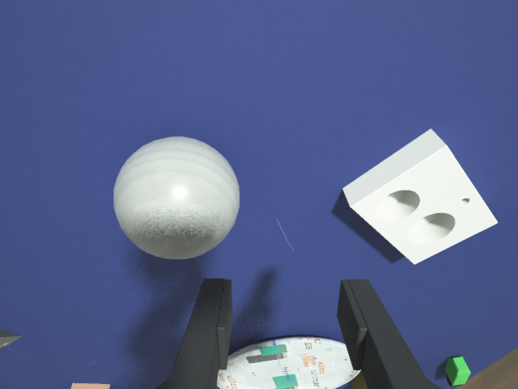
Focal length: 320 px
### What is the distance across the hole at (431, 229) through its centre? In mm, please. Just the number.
28

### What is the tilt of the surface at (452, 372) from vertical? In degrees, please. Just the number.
0

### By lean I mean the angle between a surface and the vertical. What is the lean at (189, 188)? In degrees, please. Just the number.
40

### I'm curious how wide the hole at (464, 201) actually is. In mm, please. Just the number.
6

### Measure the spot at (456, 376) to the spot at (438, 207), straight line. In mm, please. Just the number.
303

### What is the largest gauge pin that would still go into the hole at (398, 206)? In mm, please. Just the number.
24

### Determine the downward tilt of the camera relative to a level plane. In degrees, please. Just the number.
49

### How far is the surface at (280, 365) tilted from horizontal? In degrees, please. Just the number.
0

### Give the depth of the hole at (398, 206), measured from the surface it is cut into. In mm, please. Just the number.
13

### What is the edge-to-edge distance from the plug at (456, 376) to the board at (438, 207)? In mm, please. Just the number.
241

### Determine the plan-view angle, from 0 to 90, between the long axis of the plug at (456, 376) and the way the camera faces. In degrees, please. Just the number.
9

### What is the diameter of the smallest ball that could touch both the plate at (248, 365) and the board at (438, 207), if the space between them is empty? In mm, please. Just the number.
131

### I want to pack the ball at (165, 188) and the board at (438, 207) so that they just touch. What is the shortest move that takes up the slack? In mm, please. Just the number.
65

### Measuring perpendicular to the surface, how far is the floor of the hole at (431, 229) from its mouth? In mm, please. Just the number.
15

